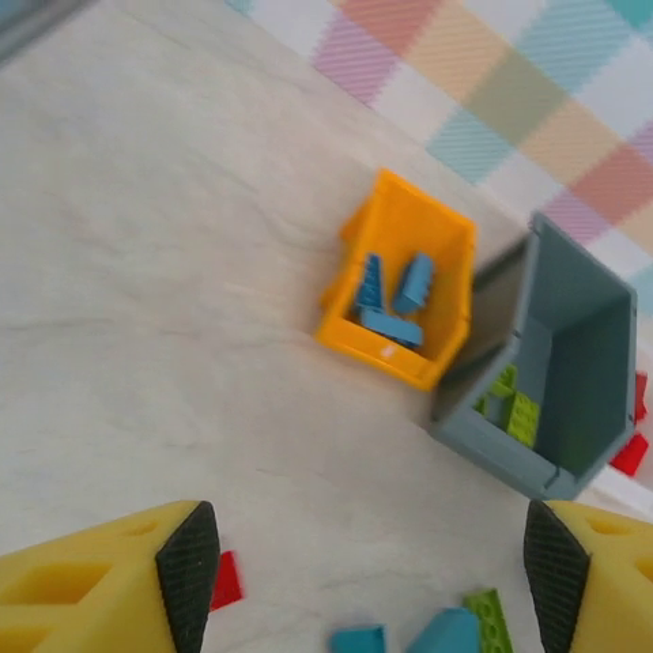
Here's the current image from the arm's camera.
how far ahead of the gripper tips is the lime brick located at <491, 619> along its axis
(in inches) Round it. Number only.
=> 9
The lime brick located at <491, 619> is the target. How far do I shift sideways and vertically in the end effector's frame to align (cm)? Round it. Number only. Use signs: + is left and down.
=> (-11, 35)
